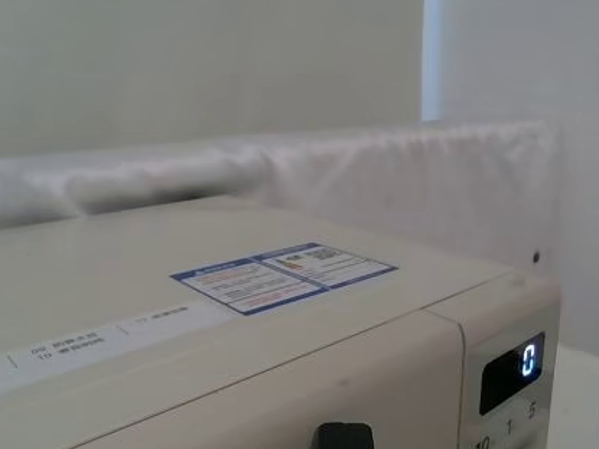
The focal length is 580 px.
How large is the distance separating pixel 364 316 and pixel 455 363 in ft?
0.125

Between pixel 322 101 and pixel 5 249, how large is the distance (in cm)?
49.5

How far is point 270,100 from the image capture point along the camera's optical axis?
27.01 inches

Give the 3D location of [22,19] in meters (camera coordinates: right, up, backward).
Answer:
(-0.233, 0.173, -0.487)

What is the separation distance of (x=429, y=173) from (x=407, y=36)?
281 mm

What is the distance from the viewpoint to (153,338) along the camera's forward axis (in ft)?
0.666

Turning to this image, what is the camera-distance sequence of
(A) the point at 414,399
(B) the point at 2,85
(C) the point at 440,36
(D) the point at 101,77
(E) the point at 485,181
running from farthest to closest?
(C) the point at 440,36, (E) the point at 485,181, (D) the point at 101,77, (B) the point at 2,85, (A) the point at 414,399

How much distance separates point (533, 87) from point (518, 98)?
27mm

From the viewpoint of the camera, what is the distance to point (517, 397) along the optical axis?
0.824 ft

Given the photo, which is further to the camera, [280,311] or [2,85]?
[2,85]

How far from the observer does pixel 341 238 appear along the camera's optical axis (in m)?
0.336

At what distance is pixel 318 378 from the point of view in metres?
0.176

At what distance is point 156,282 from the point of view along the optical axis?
0.867 feet

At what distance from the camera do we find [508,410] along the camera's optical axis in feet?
0.811

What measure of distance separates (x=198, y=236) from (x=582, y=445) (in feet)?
1.498

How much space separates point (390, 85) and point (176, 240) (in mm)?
582

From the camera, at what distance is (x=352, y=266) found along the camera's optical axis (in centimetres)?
28.2

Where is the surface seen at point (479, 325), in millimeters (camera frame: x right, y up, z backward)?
(71, -40, -222)

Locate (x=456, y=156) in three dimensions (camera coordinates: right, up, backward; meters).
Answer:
(0.196, 0.084, -0.711)

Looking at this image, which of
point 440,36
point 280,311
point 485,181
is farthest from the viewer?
point 440,36

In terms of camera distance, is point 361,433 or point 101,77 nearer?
point 361,433

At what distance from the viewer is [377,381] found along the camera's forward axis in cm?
18.5

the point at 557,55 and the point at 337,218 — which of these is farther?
the point at 557,55
